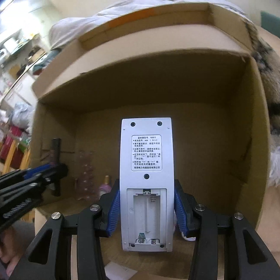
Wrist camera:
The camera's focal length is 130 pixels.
**Question:** What's the length of the vector from point (x=124, y=185) to the small pink bottle at (x=105, y=187)?
(1) 4.4 inches
(2) 7.7 inches
(3) 2.5 inches
**Answer:** 1

**Question:** Has the remote at (x=147, y=183) got more than 9 inches of space between it and the camera?
(1) No
(2) Yes
**Answer:** 1

**Question:** How far off is the small pink bottle at (x=105, y=187) from whoever took this picture?
(1) 7.8 inches
(2) 14.6 inches
**Answer:** 1

